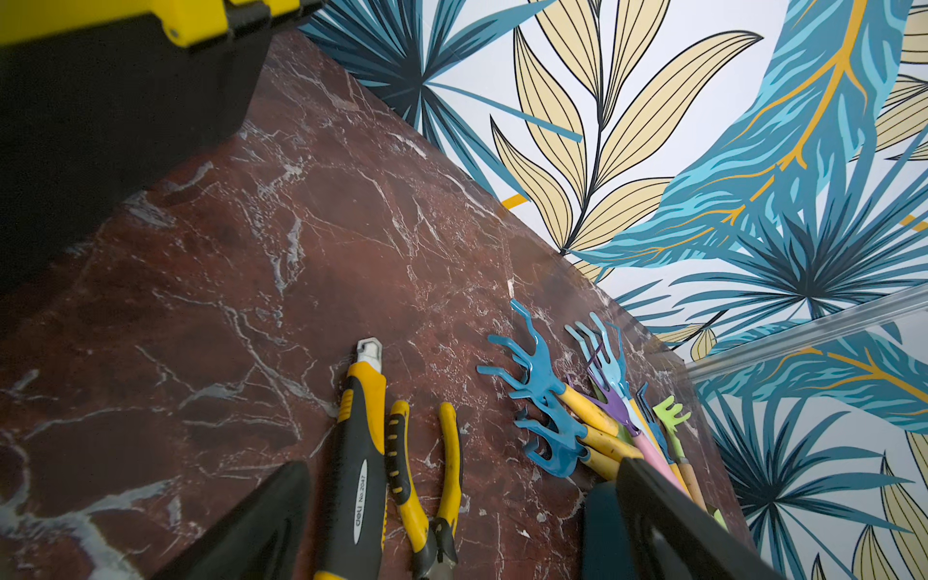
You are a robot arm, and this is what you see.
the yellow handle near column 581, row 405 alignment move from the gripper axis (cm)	14.0 to the right, 20.0 down
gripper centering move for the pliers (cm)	2.1 to the left, 13.5 down
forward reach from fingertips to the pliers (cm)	5.5
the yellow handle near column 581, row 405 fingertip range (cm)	33.0
